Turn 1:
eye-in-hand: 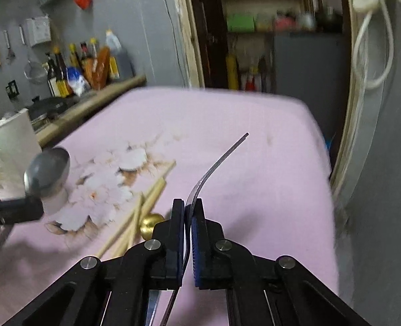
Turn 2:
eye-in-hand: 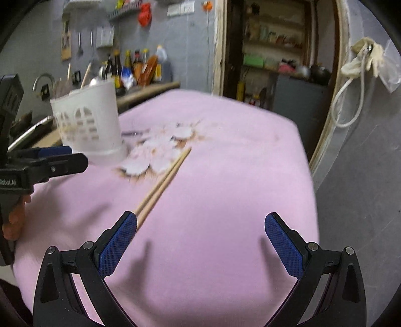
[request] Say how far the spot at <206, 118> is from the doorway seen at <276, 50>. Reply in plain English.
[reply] They're about 1938 millimetres apart.
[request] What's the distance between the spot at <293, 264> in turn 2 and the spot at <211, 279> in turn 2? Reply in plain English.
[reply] Close to 73 millimetres.
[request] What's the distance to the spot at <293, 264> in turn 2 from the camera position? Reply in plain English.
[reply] It's 60 millimetres away.
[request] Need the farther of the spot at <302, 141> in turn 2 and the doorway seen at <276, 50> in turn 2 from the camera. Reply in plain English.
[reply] The doorway seen at <276, 50> in turn 2 is further.
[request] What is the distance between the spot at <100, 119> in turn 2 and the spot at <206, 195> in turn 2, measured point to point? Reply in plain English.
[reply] ~182 millimetres
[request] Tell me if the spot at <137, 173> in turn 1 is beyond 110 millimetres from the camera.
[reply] yep
